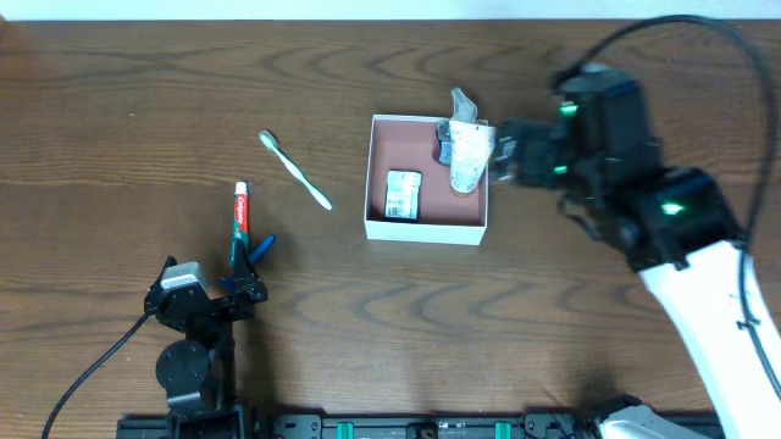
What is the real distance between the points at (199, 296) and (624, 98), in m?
0.532
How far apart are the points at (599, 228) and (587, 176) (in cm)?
6.3
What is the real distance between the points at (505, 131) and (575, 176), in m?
0.099
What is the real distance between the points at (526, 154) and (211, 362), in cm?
40.3
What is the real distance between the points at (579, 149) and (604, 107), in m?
0.053
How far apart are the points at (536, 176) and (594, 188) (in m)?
0.106
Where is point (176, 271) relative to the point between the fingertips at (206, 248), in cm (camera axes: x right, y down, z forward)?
-4.1, 3.1, -0.2
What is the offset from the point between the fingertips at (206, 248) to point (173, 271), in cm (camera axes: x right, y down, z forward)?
-4.4, 3.1, -0.3
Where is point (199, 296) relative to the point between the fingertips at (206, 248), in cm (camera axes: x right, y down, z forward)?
1.1, 5.8, -6.3
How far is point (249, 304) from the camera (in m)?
0.732
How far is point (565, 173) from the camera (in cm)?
53.7
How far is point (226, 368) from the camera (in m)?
0.671
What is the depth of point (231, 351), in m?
0.690
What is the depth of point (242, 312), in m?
0.722
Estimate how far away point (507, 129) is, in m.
0.586
